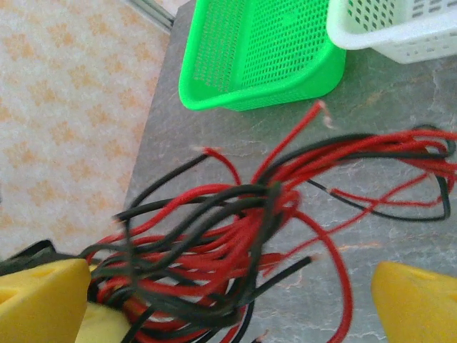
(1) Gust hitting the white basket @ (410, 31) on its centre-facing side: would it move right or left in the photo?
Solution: right
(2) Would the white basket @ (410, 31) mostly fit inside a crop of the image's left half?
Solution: no
